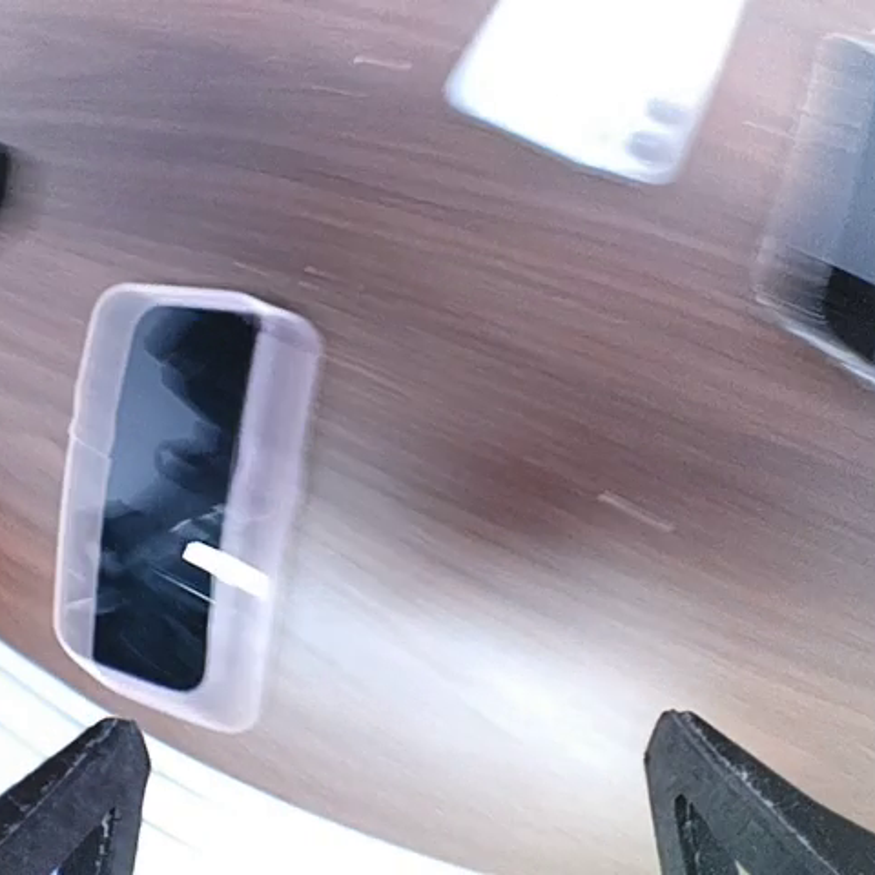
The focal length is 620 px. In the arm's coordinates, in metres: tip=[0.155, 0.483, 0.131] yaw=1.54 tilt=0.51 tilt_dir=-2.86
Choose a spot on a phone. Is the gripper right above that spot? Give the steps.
Phone: at (197, 378)
Going straight down, the gripper lands at: (451, 613)
Error right in the picture ≈ -0.092 m
Error up in the picture ≈ 0.084 m
Picture right, in the arm's axes = (cos(yaw), sin(yaw)) = (cos(1.54), sin(1.54)) = (0.031, 1.000)
Picture up, in the arm's axes = (-sin(yaw), cos(yaw)) = (-1.000, 0.031)
Move = error right × picture right + error up × picture up = -0.092 × (0.031, 1.000) + 0.084 × (-1.000, 0.031) = (-0.087, -0.089) m
Goal = tip + move = (0.155, 0.483) + (-0.087, -0.089) = (0.068, 0.394) m
Length of the move = √((-0.087)² + (-0.089)²) = 0.124 m
Lined up (within 0.02 m)? 0.124 ≥ 0.02, so no
